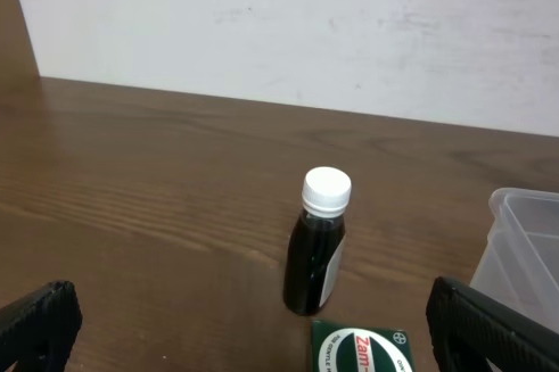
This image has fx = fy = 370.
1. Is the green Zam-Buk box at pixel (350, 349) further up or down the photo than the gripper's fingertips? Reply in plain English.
The green Zam-Buk box at pixel (350, 349) is further down in the photo.
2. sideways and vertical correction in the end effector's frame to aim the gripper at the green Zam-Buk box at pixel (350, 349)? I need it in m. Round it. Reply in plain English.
Aligning the claw with the green Zam-Buk box at pixel (350, 349) in gripper coordinates takes 0.07 m right and 0.13 m down.
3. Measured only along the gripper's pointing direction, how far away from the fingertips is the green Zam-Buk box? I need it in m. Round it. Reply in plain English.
Depth-wise, along the approach, the green Zam-Buk box lies in front of the fingers by 0.08 m.
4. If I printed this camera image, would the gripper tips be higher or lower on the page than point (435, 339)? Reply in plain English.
In the camera image, the gripper tips appear higher than point (435, 339).
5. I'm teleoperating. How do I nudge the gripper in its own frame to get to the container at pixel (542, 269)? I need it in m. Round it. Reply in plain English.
Using the gripper's own axes, the move from the fingertips to the container at pixel (542, 269) is 0.16 m right, 0.06 m down and 0.08 m forward.
